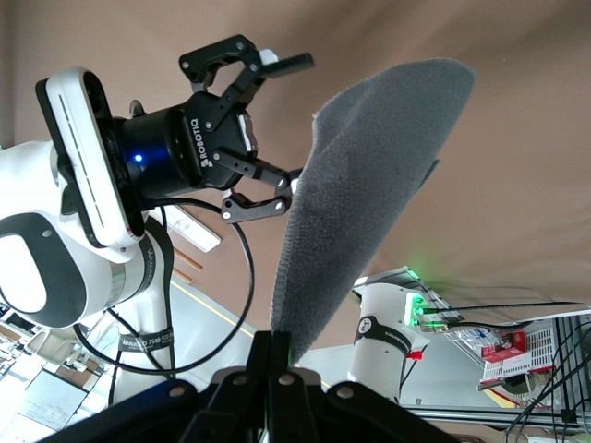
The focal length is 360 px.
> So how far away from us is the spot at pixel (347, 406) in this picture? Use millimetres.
roughly 103 mm
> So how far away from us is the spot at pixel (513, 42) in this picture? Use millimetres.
roughly 424 mm
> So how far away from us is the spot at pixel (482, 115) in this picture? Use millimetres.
roughly 501 mm
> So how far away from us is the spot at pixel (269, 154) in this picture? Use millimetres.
roughly 704 mm
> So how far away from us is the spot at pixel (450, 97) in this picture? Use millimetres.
roughly 210 mm
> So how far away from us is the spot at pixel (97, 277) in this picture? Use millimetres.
roughly 338 mm
